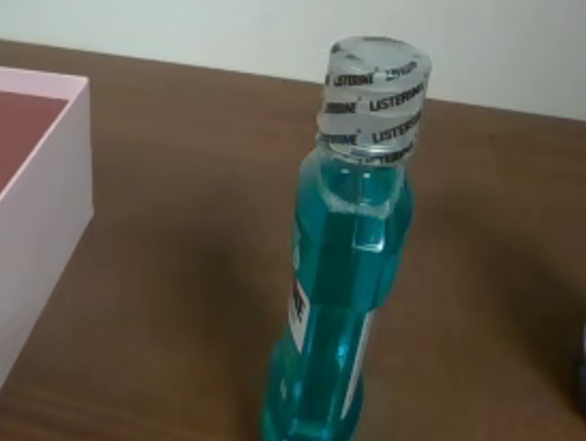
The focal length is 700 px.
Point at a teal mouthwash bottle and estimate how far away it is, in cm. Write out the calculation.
Location: (343, 272)
Endpoints: (292, 256), (395, 273)
Span in the image = sqrt((395 - 292)^2 + (273 - 256)^2) = 104 px
Actual span ≈ 3.3 cm
Distance = focal length * actual span / span in the image = 700 * 3.3 / 104 = 22.2 cm
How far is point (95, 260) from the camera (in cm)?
39.5
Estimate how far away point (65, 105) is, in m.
0.37
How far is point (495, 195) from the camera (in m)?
0.48
